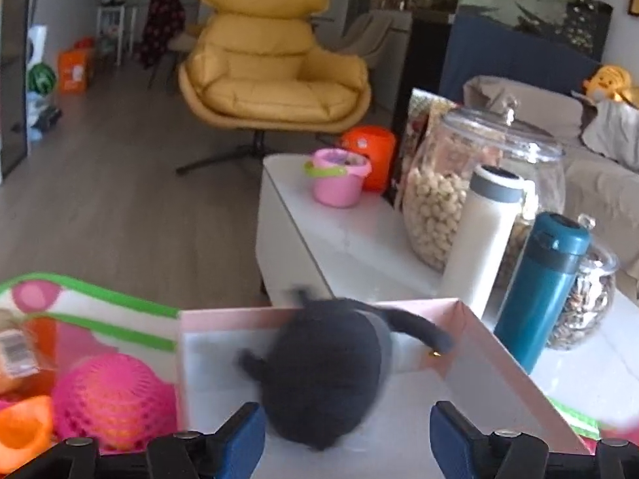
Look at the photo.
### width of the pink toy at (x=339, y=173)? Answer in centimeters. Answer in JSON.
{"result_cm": 11.5}

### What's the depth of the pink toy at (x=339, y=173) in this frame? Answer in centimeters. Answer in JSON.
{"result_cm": 90.7}

